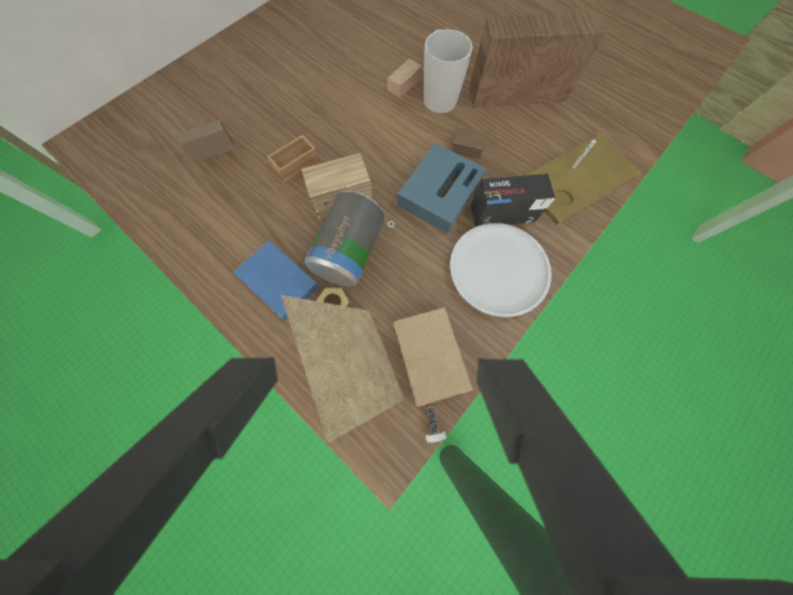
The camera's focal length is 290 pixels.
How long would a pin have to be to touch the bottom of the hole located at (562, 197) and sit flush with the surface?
roughly 5mm
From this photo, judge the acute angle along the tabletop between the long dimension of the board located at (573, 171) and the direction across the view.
roughly 32°
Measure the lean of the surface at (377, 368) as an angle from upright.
roughly 24°
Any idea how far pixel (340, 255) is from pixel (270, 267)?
roughly 119mm
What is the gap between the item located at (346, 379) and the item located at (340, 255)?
roughly 33mm
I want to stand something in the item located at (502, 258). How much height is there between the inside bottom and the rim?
roughly 11mm
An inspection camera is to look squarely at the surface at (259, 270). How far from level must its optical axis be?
roughly 90°
